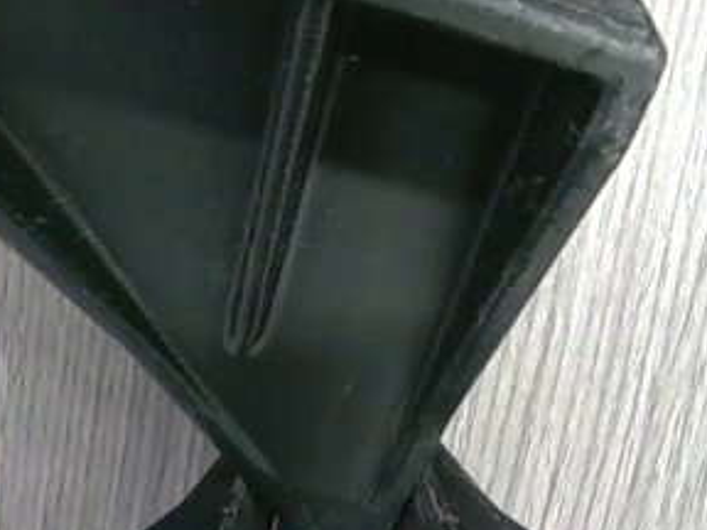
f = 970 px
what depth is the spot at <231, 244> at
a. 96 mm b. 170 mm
a
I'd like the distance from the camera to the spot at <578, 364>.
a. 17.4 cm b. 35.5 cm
a
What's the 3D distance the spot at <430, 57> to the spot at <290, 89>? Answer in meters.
0.012 m
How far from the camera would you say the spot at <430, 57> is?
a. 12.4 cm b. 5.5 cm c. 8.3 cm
c
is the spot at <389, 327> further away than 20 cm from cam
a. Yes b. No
b
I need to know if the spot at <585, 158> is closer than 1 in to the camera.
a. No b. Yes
a
